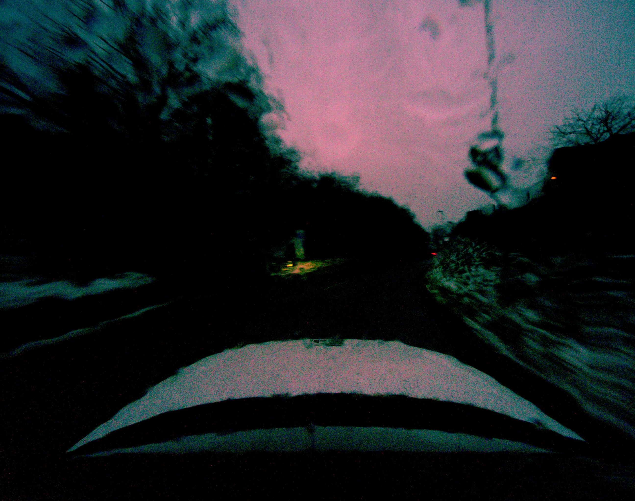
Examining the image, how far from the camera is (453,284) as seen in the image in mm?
7820

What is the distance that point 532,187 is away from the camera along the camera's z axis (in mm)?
11285

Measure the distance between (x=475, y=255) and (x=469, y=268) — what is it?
7.15 ft

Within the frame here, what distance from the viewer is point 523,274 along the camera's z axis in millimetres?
5715

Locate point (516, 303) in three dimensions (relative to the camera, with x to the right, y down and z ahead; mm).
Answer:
(3788, 1059, 4634)

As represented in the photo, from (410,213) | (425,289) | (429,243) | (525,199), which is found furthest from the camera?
(410,213)

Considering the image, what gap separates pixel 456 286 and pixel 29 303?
404 inches

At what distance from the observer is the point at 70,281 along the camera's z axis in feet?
20.3

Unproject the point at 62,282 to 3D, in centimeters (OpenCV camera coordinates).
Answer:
(-655, 83, 599)

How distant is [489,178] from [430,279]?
15.6ft

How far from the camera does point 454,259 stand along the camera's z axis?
13.4 m

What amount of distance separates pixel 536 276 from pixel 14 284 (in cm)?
1137

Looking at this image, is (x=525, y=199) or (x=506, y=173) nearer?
(x=506, y=173)

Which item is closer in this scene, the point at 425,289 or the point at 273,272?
the point at 425,289

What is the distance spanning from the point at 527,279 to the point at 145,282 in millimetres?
11141

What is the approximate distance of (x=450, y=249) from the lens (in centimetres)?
1901

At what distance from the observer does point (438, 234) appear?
124 ft

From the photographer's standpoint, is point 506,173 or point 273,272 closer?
point 506,173

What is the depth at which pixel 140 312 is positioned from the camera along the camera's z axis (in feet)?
19.5

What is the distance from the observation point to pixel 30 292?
507 cm

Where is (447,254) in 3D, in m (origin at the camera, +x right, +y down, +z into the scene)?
(9.55, 0.37, 18.07)

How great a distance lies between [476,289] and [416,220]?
1817 inches

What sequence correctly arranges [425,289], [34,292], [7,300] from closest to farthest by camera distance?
[7,300] < [34,292] < [425,289]
